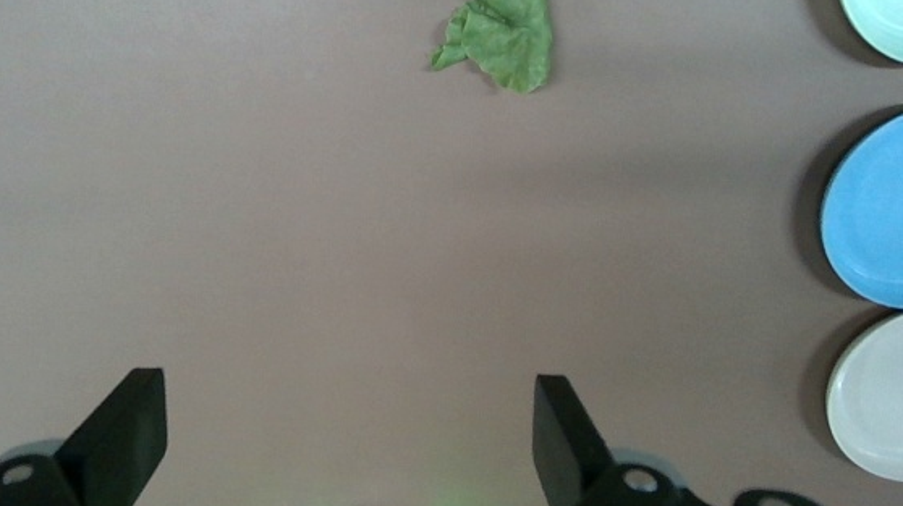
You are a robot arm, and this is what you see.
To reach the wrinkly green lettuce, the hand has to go right.
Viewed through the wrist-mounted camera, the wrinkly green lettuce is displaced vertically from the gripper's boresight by 147 mm up.
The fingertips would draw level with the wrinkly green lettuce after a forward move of 395 mm.
